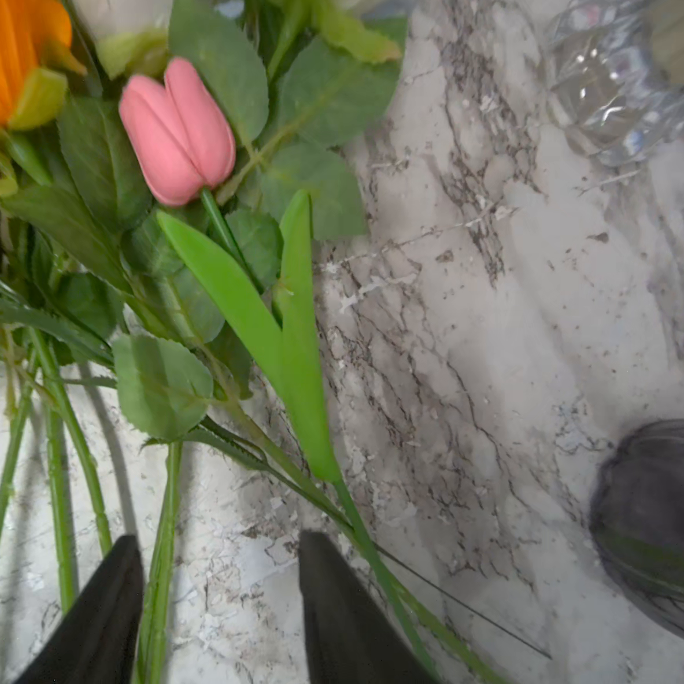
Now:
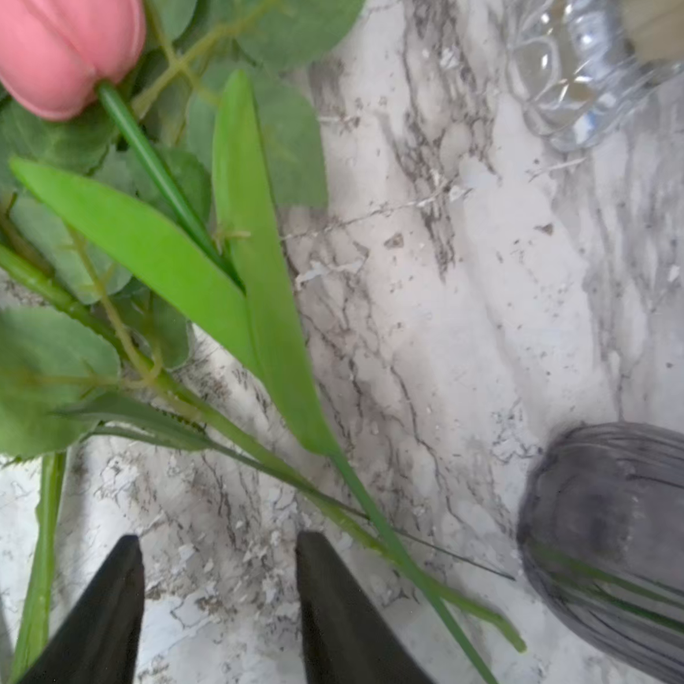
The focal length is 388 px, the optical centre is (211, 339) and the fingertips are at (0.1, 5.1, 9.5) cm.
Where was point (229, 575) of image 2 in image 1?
[310, 526]
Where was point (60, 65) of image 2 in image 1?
[185, 174]
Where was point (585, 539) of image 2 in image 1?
[670, 534]
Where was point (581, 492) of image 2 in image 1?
[661, 487]
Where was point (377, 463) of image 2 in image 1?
[438, 445]
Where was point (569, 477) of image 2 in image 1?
[645, 472]
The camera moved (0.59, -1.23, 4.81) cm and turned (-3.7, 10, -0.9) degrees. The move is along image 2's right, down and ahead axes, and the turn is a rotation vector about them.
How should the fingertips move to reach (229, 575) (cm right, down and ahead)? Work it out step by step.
In image 1: (310, 526)
Lens distortion: small
With the camera's turn undone = (310, 526) rotated by (3.7, -10, 0.9) degrees = (236, 492)
Parallax in y = 492 − 575 = -83 px
Pixels from centre = 492 − 339 = 153 px
Depth = (focal length × move down − pixels from centre × move ahead) ÷ parallax = (388 × (-1.23) − 153 × 4.81) ÷ (-83) = (-477.24 − 735.93) ÷ (-83) = -1213.17 ÷ (-83) = 14.6 cm
Right of the camera ≈ 0.7 cm
Down from the camera ≈ 8.3 cm
Offset = (right, down, depth) − fingertips = (0.7, 8.3, 14.6) − (0.1, 5.1, 9.5) = (0.6, 3.2, 5.1) cm
Between the fingers? no
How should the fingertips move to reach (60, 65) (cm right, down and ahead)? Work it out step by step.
In image 1: (185, 174)
Lens distortion: small
With the camera's turn undone = (185, 174) rotated by (3.7, -10, 0.9) degrees = (117, 137)
Parallax in y = 137 − 65 = 72 px
Pixels from centre = 137 − 339 = -202 px
Depth = (focal length × move down − pixels from centre × move ahead) ÷ parallax = (388 × (-1.23) − (-202) × 4.81) ÷ 72 = (-477.24 − (-971.62)) ÷ 72 = 494.38 ÷ 72 = 6.9 cm
Right of the camera ≈ -2.7 cm
Down from the camera ≈ -4.5 cm
Offset = (right, down, depth) − fingertips = (-2.7, -4.5, 6.9) − (0.1, 5.1, 9.5) = (-2.8, -9.6, -2.6) cm
Between the fingers? no
